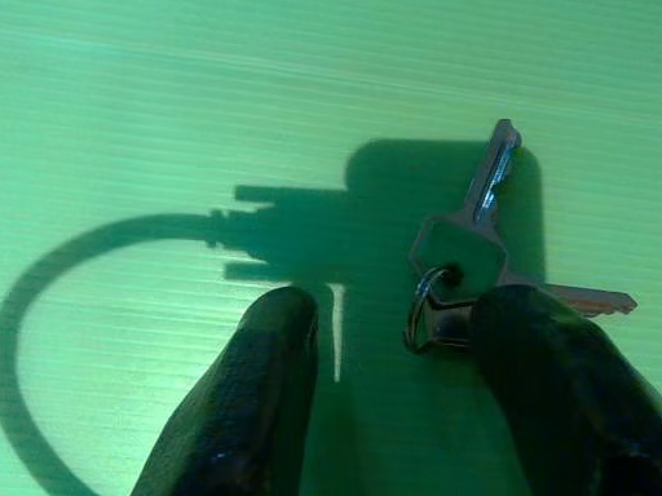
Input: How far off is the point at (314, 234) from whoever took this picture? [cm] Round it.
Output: Approximately 12 centimeters.
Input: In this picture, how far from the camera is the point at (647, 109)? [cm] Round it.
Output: Approximately 13 centimeters.
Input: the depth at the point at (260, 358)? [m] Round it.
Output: Approximately 0.08 meters.
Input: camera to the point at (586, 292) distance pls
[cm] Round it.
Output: Approximately 11 centimeters.
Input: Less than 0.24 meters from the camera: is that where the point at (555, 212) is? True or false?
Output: True.
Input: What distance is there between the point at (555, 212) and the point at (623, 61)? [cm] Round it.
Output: Approximately 5 centimeters.
